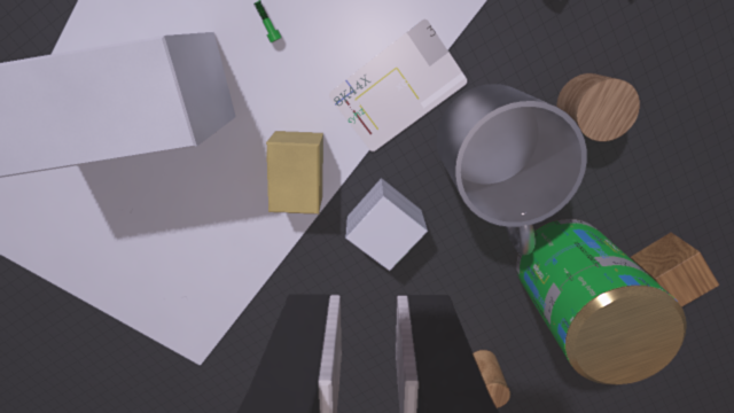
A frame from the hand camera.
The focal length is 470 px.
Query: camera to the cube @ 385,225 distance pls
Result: The depth is 13.2 in.
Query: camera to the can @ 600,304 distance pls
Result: The depth is 11.1 in.
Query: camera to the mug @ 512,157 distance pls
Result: The depth is 14.0 in.
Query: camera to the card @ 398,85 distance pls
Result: The depth is 13.3 in.
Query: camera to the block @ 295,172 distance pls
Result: The depth is 12.7 in.
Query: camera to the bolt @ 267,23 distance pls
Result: The depth is 12.4 in.
